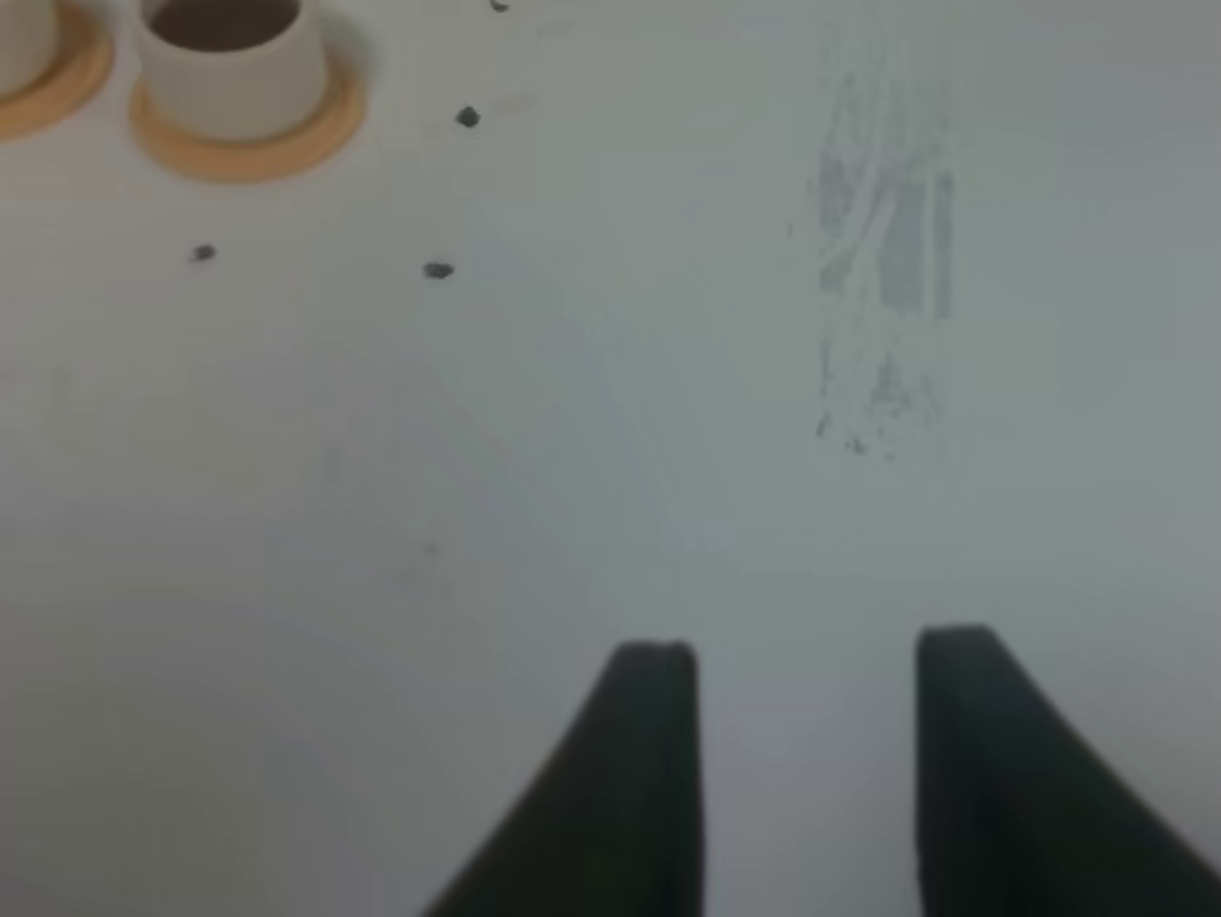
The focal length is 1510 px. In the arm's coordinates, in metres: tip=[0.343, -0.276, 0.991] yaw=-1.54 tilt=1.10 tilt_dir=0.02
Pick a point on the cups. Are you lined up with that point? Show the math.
Cups: at (225, 41)
Going straight down, the gripper lands: below the picture
Offset right in the picture ≈ -0.154 m
Offset up in the picture ≈ 0.343 m
Picture right, in the arm's axes = (cos(yaw), sin(yaw)) = (cos(-1.54), sin(-1.54)) = (0.031, -1.000)
Picture up, in the arm's axes = (-sin(yaw), cos(yaw)) = (1.000, 0.031)
Move = offset right × picture right + offset up × picture up = -0.154 × (0.031, -1.000) + 0.343 × (1.000, 0.031) = (0.338, 0.165) m
Target = tip + move = (0.343, -0.276) + (0.338, 0.165) = (0.681, -0.111) m
Distance to move = √(0.338² + 0.165²) = 0.376 m
Lined up (within 0.02 m)? 0.376 ≥ 0.02, so no
